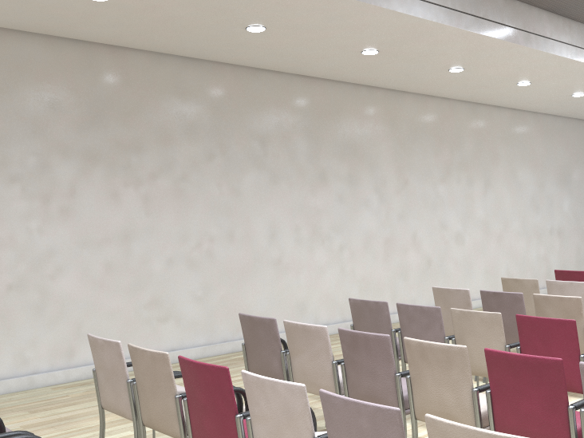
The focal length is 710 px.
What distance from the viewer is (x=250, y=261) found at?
883 centimetres

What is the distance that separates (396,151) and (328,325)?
288 cm

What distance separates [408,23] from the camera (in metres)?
6.93

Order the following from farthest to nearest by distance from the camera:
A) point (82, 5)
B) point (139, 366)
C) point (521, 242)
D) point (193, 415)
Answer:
point (521, 242)
point (82, 5)
point (139, 366)
point (193, 415)

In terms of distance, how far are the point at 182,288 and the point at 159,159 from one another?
1.49 metres

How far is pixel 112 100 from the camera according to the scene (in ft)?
25.0

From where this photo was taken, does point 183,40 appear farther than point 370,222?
No

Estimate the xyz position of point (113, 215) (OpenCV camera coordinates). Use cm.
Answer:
(-191, -4, 761)

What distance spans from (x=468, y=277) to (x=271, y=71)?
5.18 meters

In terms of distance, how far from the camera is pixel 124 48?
770 centimetres

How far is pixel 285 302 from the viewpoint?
9202mm

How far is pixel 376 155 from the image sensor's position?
410 inches

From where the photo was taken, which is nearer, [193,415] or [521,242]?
[193,415]

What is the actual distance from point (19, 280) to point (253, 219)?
297 centimetres

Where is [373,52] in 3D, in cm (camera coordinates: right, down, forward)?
(94, -191, 805)

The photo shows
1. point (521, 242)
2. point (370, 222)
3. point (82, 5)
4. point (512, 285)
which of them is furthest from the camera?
point (521, 242)

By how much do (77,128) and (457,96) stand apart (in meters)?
6.39

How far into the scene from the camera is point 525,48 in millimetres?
8082

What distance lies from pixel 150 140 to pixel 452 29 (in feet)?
11.4

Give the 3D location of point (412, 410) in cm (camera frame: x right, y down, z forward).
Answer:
(73, 116, 430)

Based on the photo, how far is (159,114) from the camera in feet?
26.2

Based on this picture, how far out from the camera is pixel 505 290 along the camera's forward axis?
7920mm
